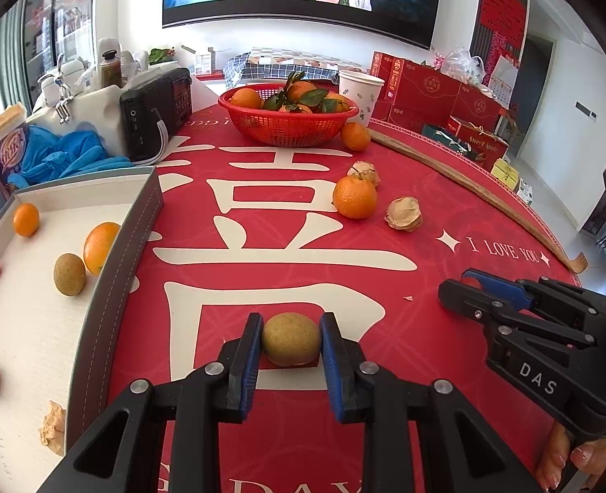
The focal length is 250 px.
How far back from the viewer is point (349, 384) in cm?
7.0

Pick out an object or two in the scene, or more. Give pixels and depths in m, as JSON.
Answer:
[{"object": "paper cup", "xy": [361, 97], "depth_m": 0.318}, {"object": "grey-walled white box", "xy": [133, 240], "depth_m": 0.133}, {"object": "round green-brown fruit", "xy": [291, 338], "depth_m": 0.101}, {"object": "black radio", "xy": [155, 115], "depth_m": 0.195}]

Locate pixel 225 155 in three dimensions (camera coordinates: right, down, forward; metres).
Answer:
(-0.083, -0.099, 0.250)

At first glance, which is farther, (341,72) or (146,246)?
(341,72)

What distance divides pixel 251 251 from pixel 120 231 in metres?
0.09

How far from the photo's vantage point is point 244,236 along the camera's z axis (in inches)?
6.77

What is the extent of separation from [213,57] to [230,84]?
0.34 metres

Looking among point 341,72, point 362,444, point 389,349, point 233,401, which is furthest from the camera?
point 341,72

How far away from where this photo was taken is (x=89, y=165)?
0.18 m

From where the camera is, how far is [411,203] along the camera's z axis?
0.603 ft

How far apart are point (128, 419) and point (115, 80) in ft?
0.98

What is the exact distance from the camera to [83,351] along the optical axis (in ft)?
0.23

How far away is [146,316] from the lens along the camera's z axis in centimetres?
12.1

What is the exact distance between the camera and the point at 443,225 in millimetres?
214

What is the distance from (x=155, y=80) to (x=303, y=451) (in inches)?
13.73

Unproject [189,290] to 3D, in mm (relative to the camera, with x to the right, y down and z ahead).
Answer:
(-68, 26, 137)

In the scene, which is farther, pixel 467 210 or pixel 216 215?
pixel 467 210

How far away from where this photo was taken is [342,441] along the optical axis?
91mm
